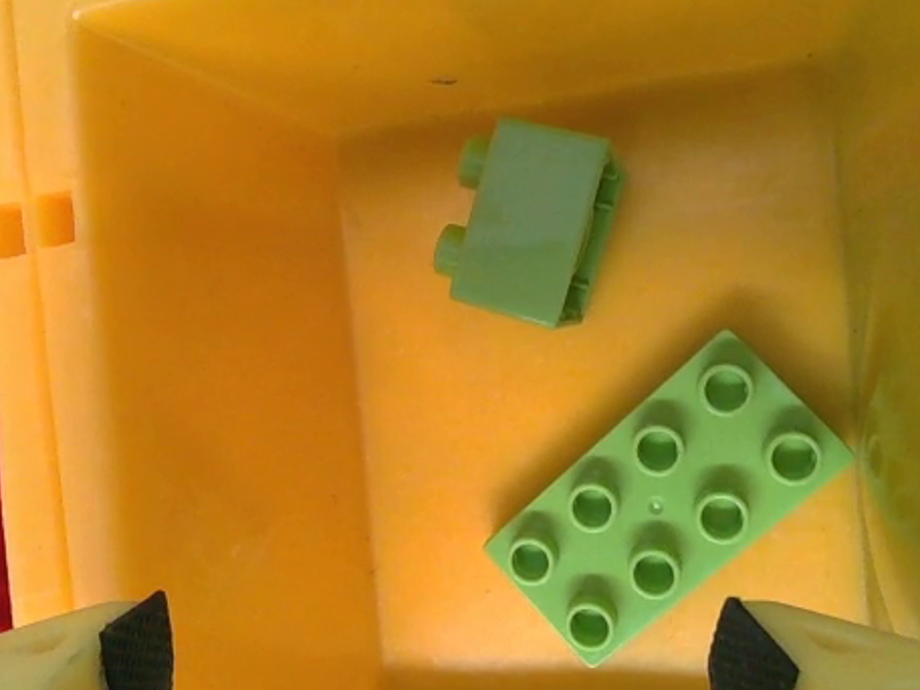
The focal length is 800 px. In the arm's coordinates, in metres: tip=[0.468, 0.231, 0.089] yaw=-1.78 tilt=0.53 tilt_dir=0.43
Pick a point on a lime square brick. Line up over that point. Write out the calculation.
Lime square brick: at (723, 452)
Spot straight below the gripper: (545, 512)
Offset right in the picture ≈ 0.033 m
Offset up in the picture ≈ 0.013 m
Picture right, in the arm's axes = (cos(yaw), sin(yaw)) = (cos(-1.78), sin(-1.78)) = (-0.208, -0.978)
Picture up, in the arm's axes = (-sin(yaw), cos(yaw)) = (0.978, -0.208)
Move = offset right * picture right + offset up * picture up = 0.033 * (-0.208, -0.978) + 0.013 * (0.978, -0.208) = (0.006, -0.035) m
Goal = tip + move = (0.468, 0.231) + (0.006, -0.035) = (0.474, 0.196) m
Length of the move = sqrt(0.006^2 + (-0.035)^2) = 0.036 m
Already lined up (within 0.02 m)? 0.036 >= 0.02, so no
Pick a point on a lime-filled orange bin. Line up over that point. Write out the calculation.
Lime-filled orange bin: at (818, 45)
Spot straight below the gripper: (545, 512)
Offset right in the picture ≈ 0.048 m
Offset up in the picture ≈ 0.083 m
Picture right, in the arm's axes = (cos(yaw), sin(yaw)) = (cos(-1.78), sin(-1.78)) = (-0.208, -0.978)
Picture up, in the arm's axes = (-sin(yaw), cos(yaw)) = (0.978, -0.208)
Move = offset right * picture right + offset up * picture up = 0.048 * (-0.208, -0.978) + 0.083 * (0.978, -0.208) = (0.071, -0.064) m
Goal = tip + move = (0.468, 0.231) + (0.071, -0.064) = (0.539, 0.167) m
Length of the move = sqrt(0.071^2 + (-0.064)^2) = 0.096 m
Already lined up (within 0.02 m)? 0.096 >= 0.02, so no
